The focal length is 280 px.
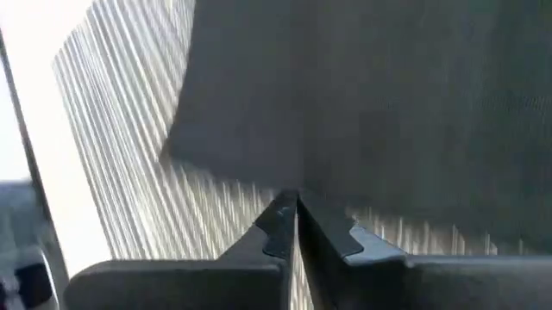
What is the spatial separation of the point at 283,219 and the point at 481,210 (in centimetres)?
6.4

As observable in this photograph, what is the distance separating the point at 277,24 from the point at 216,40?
0.03 metres

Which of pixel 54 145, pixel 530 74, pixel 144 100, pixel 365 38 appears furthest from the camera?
pixel 54 145

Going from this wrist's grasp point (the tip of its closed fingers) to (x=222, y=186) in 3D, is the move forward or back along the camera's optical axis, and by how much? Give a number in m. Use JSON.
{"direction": "forward", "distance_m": 0.027}

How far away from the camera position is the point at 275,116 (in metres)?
0.12

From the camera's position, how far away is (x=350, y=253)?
6.0 centimetres

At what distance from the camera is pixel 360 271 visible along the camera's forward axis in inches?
1.88

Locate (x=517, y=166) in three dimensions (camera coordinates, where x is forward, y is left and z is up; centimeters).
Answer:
(8.3, -7.3, -0.4)

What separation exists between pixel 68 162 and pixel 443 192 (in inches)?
9.13

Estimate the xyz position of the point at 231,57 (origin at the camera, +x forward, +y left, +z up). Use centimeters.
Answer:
(13.0, 2.0, 4.5)

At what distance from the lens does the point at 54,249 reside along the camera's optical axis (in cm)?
20.7

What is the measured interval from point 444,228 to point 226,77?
0.352ft

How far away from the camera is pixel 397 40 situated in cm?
9.7

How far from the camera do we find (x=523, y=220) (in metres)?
0.08

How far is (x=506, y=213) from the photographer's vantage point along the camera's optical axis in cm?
8.5

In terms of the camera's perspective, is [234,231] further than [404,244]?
Yes

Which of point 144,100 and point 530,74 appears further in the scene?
point 144,100

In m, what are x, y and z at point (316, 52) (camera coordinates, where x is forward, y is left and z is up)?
(0.111, -0.017, 0.040)

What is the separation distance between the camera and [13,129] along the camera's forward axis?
0.787 ft

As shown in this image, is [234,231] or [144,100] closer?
[234,231]

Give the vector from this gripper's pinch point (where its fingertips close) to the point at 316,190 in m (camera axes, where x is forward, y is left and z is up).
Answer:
(0.005, -0.007, 0.004)

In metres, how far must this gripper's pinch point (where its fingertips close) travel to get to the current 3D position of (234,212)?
0.04

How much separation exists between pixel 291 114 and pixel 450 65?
58mm

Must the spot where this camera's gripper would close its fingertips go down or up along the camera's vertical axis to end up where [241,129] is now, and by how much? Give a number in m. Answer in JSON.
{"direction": "up", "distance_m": 0.030}

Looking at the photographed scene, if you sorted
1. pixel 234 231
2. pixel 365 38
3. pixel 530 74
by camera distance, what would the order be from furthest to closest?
1. pixel 234 231
2. pixel 365 38
3. pixel 530 74

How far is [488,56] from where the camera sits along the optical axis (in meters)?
0.09

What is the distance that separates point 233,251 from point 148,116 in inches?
4.82
